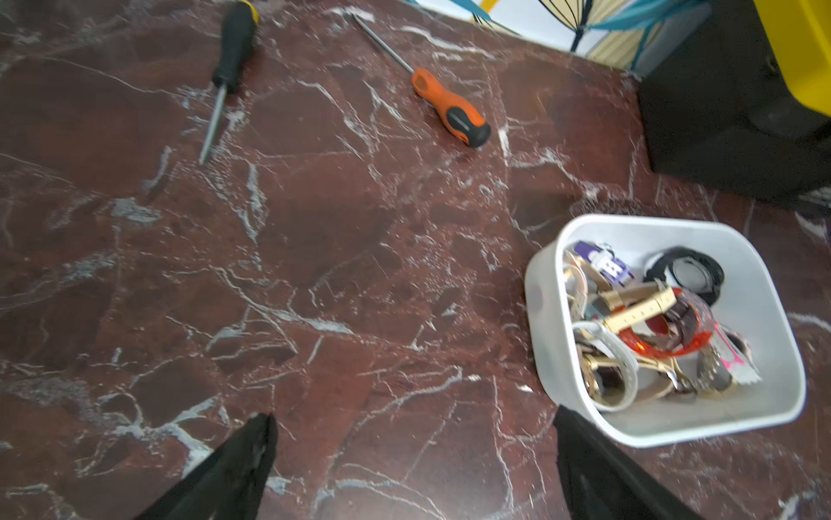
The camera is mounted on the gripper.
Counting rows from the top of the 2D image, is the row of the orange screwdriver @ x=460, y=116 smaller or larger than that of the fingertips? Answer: smaller
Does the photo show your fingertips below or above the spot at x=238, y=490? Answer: above
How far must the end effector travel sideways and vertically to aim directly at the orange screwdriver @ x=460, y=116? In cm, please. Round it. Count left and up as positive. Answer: [-5, 8]
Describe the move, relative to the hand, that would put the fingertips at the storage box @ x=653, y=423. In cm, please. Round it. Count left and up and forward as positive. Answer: [-19, -12, 8]
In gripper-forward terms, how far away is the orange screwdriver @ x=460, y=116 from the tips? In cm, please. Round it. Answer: 26
